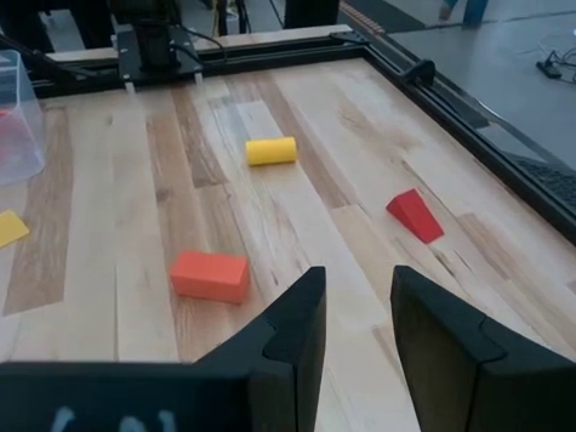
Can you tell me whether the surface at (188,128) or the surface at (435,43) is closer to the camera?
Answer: the surface at (188,128)
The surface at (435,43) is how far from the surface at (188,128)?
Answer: roughly 129.5 in
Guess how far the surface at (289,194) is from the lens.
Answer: roughly 18.0 in
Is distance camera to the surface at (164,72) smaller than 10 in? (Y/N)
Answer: N
